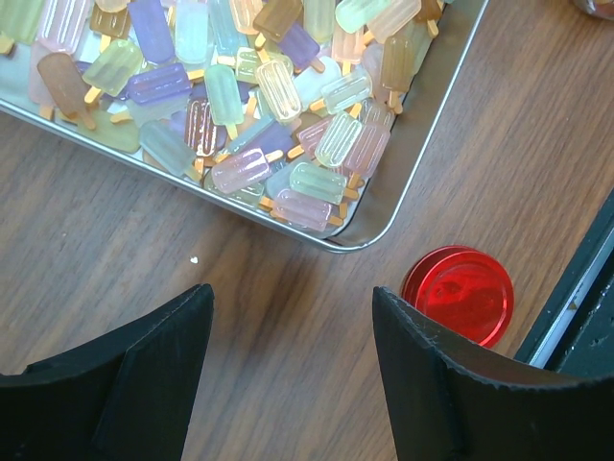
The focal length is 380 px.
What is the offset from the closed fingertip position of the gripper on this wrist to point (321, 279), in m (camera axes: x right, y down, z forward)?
(0.013, 0.000, 0.054)

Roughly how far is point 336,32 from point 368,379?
0.185 m

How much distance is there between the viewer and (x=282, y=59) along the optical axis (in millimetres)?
178

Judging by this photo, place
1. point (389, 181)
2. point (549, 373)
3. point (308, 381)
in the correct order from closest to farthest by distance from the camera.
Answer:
1. point (549, 373)
2. point (389, 181)
3. point (308, 381)

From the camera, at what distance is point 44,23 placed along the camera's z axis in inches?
6.38

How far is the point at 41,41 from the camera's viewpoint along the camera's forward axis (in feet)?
0.533

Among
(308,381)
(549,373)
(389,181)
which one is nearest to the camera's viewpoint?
(549,373)

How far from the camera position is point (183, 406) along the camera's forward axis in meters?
0.115

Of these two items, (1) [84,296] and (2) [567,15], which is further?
(2) [567,15]

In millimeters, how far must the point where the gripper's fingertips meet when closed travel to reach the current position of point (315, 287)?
55

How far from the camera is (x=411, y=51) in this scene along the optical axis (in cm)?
18.6

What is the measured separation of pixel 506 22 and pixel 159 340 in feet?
0.788

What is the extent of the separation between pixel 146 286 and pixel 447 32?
0.194 meters

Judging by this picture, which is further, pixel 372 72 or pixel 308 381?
pixel 308 381

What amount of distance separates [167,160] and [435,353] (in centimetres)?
14.5

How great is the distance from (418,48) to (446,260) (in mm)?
111

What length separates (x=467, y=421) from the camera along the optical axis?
6.4 centimetres

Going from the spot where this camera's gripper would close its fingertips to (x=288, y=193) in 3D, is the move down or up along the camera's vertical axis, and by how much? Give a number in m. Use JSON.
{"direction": "up", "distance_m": 0.044}

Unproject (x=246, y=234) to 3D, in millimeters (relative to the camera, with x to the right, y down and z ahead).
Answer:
(-34, 1, 193)

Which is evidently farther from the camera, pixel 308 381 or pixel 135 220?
pixel 308 381

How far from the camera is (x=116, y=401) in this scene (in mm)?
74

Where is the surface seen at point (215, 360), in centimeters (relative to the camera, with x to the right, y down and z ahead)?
(-5.1, 6.6, 19.5)

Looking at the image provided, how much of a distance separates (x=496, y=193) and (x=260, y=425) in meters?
0.188

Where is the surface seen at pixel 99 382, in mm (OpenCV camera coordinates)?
(-39, 27, 68)

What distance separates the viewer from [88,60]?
0.549 feet

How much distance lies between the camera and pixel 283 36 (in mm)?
177

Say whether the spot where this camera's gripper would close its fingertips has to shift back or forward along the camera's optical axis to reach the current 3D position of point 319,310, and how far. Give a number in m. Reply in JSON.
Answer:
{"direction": "forward", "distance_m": 0.055}
